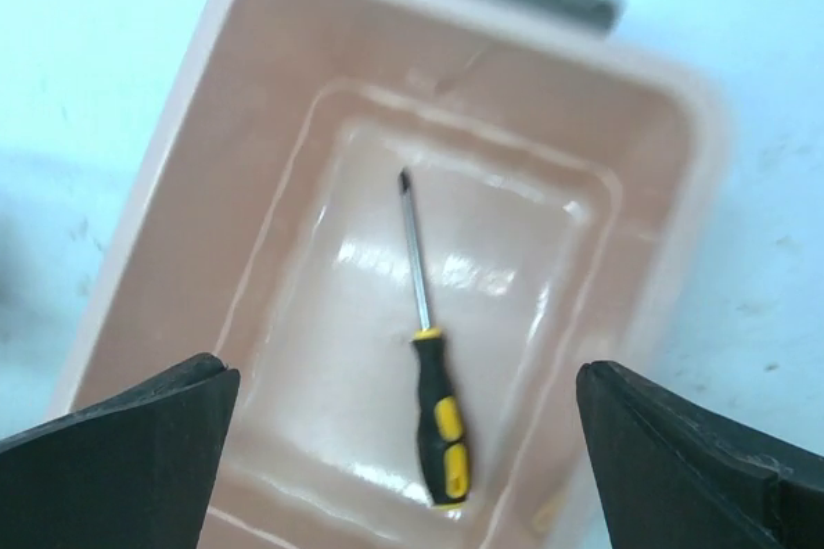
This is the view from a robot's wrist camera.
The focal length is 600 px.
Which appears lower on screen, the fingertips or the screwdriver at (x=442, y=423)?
The screwdriver at (x=442, y=423).
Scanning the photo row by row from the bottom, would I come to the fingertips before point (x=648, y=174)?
Yes.
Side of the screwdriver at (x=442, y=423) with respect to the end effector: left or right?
Right.
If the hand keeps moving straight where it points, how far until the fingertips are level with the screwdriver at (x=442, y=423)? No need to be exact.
Approximately 0.09 meters.
